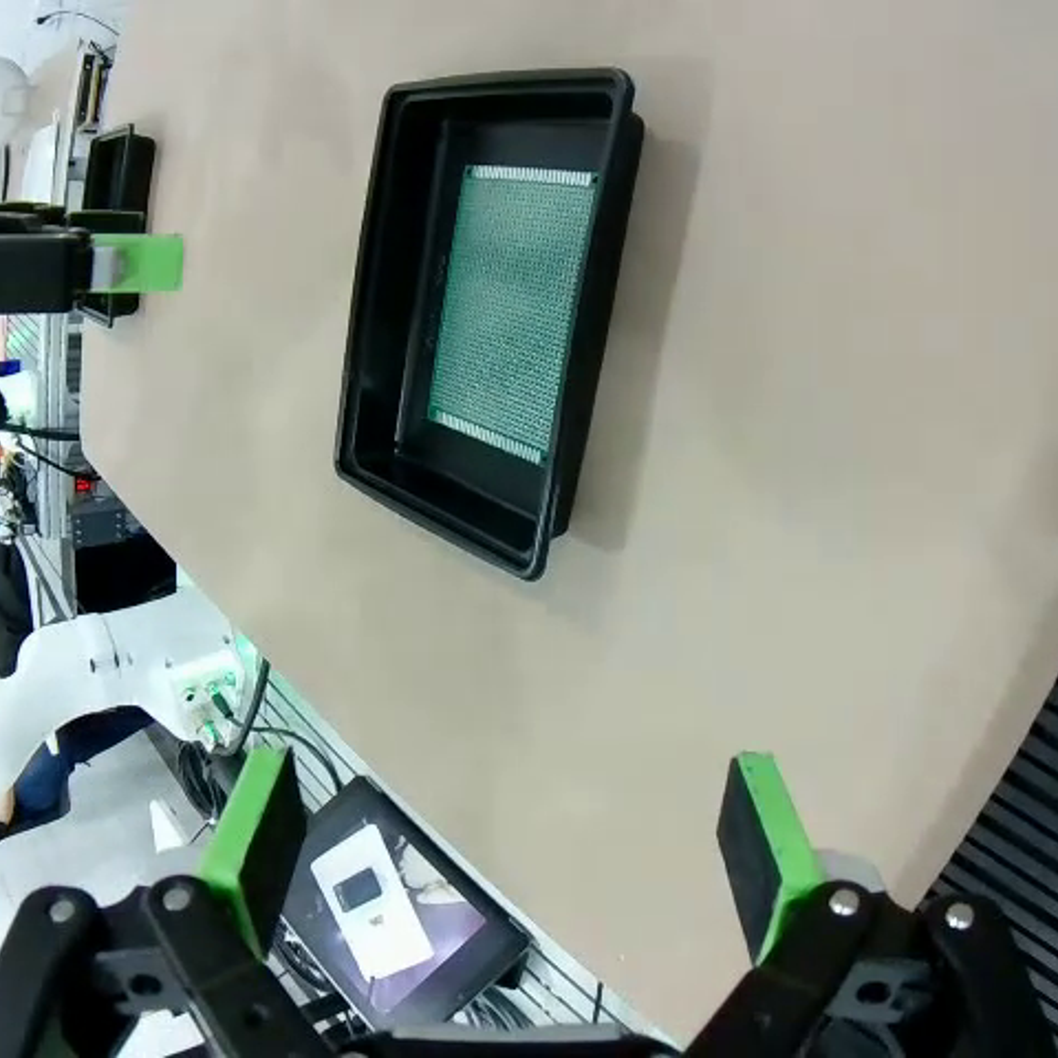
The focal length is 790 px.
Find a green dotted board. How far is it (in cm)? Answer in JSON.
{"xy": [523, 219], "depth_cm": 30.9}
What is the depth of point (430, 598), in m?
0.393
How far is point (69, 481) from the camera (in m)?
1.742
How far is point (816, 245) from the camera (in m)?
0.224
